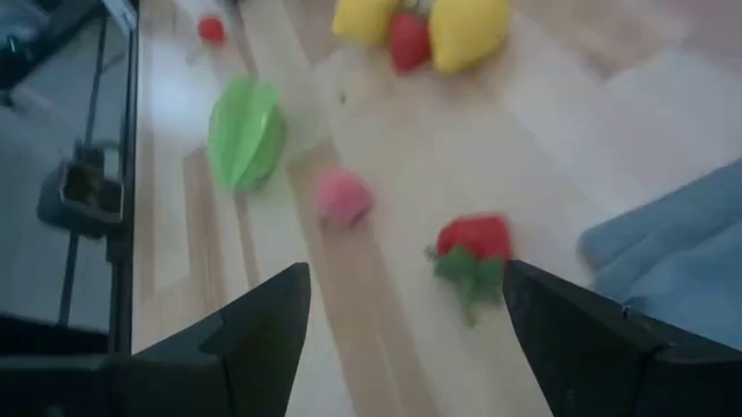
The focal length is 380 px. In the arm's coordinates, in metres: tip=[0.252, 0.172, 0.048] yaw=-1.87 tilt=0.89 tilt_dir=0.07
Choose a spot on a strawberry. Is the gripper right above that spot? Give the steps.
Strawberry: pixel (470, 254)
Where the gripper would land: (461, 315)
Error right in the picture ≈ 0.011 m
Error up in the picture ≈ 0.019 m
Picture right, in the arm's axes = (cos(yaw), sin(yaw)) = (cos(-1.87), sin(-1.87)) = (-0.295, -0.956)
Picture up, in the arm's axes = (-sin(yaw), cos(yaw)) = (0.956, -0.295)
Move = error right × picture right + error up × picture up = 0.011 × (-0.295, -0.956) + 0.019 × (0.956, -0.295) = (0.015, -0.016) m
New position = tip + move = (0.252, 0.172) + (0.015, -0.016) = (0.267, 0.156) m
Length of the move = √(0.015² + (-0.016)²) = 0.022 m
Lined up (within 0.02 m)? 0.022 ≥ 0.02, so no
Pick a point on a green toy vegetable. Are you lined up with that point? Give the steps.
Green toy vegetable: pixel (246, 122)
Where the gripper would land: (461, 315)
Error right in the picture ≈ -0.119 m
Error up in the picture ≈ 0.125 m
Picture right, in the arm's axes = (cos(yaw), sin(yaw)) = (cos(-1.87), sin(-1.87)) = (-0.295, -0.956)
Picture up, in the arm's axes = (-sin(yaw), cos(yaw)) = (0.956, -0.295)
Move = error right × picture right + error up × picture up = -0.119 × (-0.295, -0.956) + 0.125 × (0.956, -0.295) = (0.155, 0.077) m
New position = tip + move = (0.252, 0.172) + (0.155, 0.077) = (0.407, 0.249) m
Length of the move = √(0.155² + 0.077²) = 0.173 m
Lined up (within 0.02 m)? 0.173 ≥ 0.02, so no
